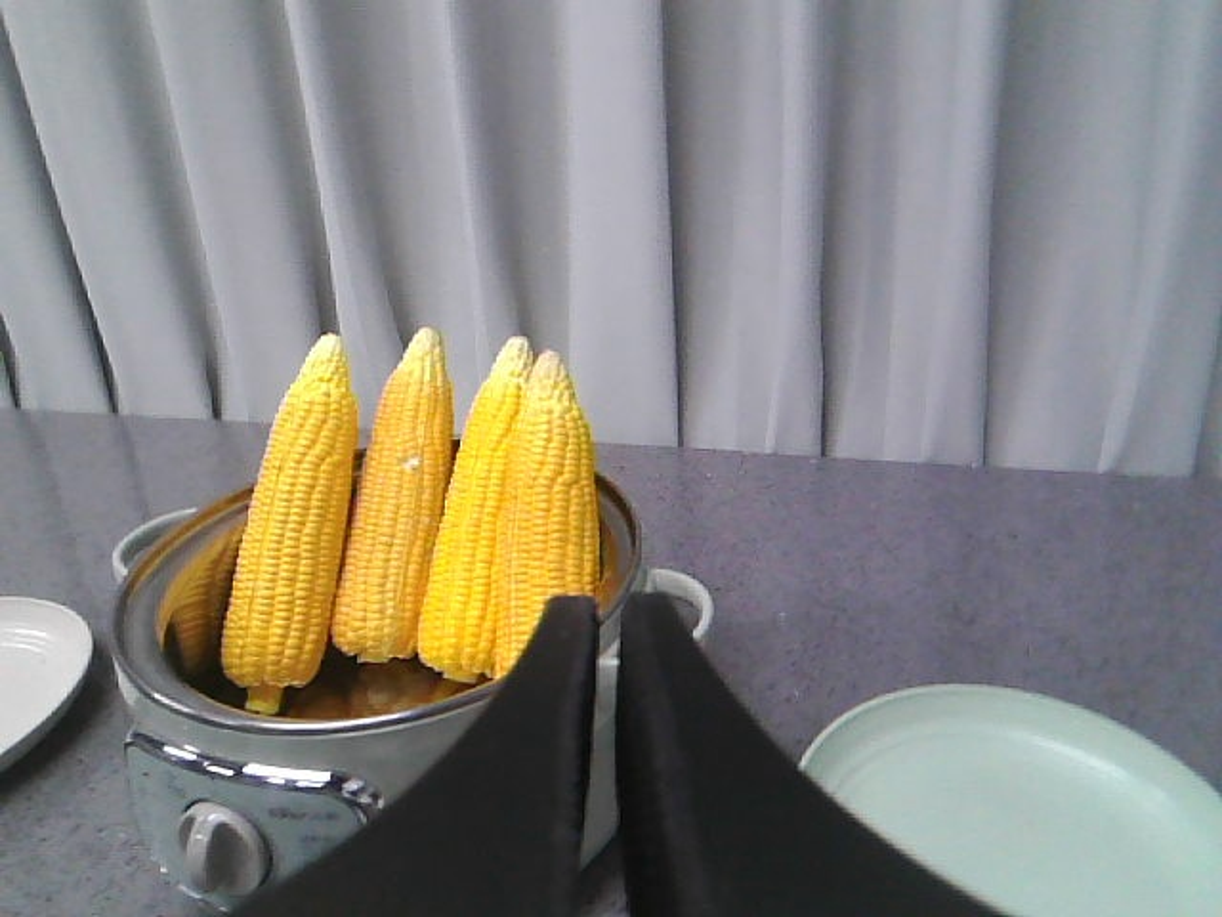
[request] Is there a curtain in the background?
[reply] Yes, a grey one.
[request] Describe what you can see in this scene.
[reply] Several yellow ears of corn stand upright in a light-coloured cooker with a metal rim and a dial on the front. It sits on a speckled grey surface, with a pale green plate to the right and part of a whitish plate at the left edge. A pleated grey curtain hangs behind, and dark gripper fingers reach in from the bottom.
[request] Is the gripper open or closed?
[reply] Closed, or very nearly so.
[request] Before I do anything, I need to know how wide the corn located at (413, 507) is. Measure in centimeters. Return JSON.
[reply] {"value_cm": 4.5}
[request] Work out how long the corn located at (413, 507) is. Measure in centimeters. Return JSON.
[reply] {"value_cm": 18.2}
